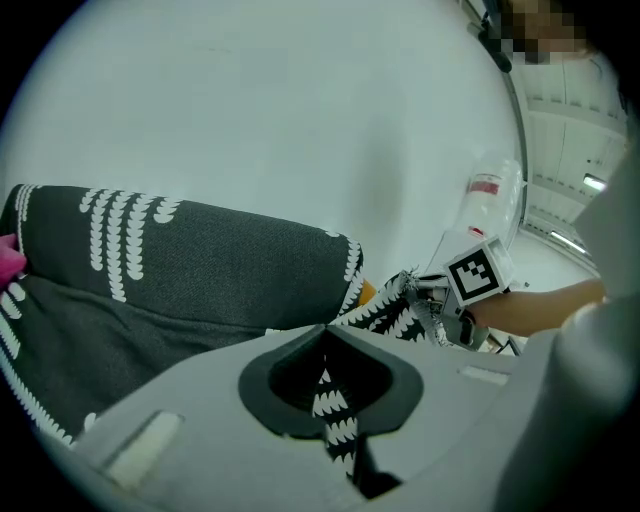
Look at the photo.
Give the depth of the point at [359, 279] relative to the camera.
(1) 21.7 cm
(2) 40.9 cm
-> (2) 40.9 cm
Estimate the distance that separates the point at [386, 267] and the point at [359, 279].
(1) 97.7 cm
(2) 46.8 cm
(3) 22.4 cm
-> (3) 22.4 cm
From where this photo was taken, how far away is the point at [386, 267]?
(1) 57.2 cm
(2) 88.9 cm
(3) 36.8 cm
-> (1) 57.2 cm
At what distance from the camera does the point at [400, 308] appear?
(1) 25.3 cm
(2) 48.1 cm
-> (1) 25.3 cm
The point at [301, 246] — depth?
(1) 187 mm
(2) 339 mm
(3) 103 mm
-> (2) 339 mm
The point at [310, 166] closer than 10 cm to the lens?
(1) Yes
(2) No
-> (2) No
